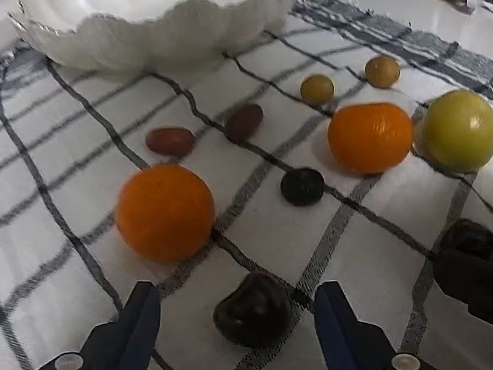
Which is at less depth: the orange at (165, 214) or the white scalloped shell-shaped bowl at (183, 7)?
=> the orange
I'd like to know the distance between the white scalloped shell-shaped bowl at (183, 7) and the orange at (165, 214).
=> roughly 0.145 metres
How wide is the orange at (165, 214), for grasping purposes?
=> roughly 0.043 metres
